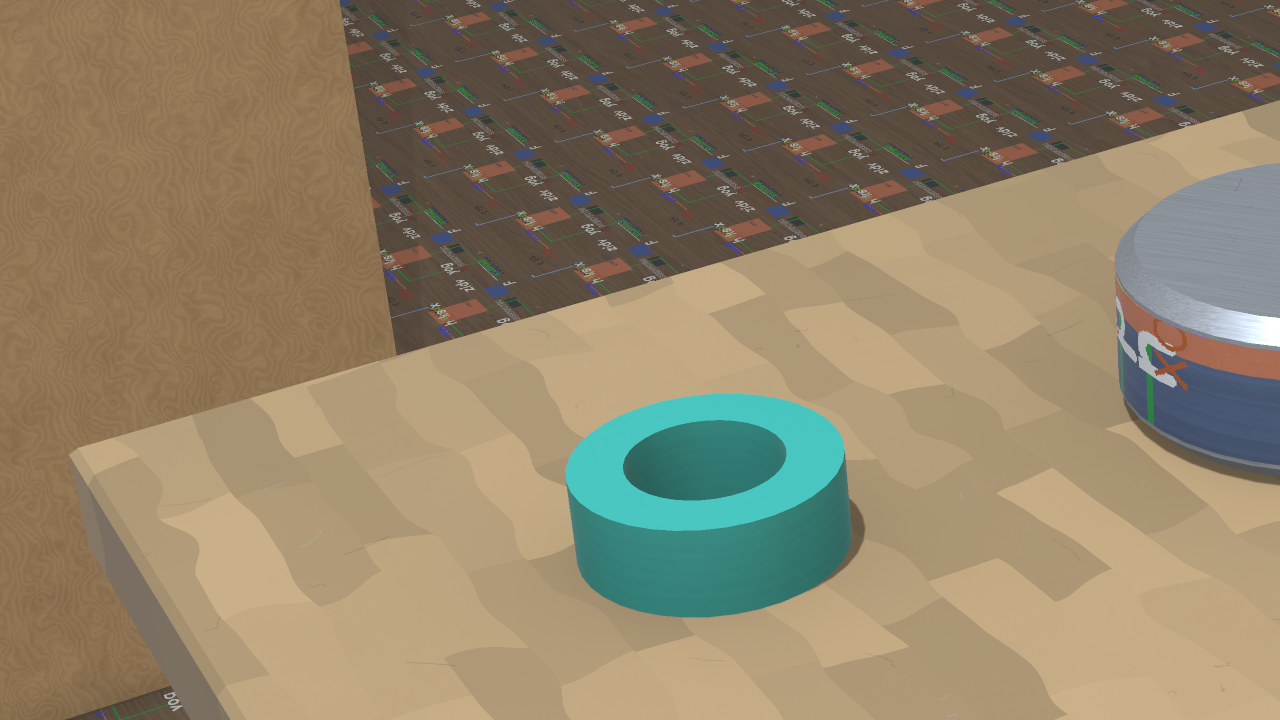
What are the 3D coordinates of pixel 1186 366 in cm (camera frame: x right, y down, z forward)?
(10.7, 0.1, 56.8)

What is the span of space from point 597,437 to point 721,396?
0.092 ft

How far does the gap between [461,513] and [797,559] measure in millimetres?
81

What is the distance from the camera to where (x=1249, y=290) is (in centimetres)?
56.7

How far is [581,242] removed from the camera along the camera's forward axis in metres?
2.985

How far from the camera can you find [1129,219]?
0.685 m

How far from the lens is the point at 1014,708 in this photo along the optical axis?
50.9 centimetres

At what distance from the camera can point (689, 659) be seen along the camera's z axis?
21.03 inches

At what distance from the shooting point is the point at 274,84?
2.140 m

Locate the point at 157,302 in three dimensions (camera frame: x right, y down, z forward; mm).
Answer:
(-361, -43, 2167)

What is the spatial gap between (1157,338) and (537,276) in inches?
92.88

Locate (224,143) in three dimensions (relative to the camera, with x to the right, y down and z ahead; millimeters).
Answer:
(-307, -160, 2141)

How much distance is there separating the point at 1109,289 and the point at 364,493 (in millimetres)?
176

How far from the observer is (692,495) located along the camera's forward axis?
0.584m

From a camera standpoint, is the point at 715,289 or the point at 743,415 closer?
the point at 743,415

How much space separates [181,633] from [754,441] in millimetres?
119

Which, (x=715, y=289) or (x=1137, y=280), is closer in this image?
(x=1137, y=280)

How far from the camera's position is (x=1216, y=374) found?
563mm

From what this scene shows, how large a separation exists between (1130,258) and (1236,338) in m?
0.038

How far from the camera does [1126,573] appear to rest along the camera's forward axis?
545 millimetres
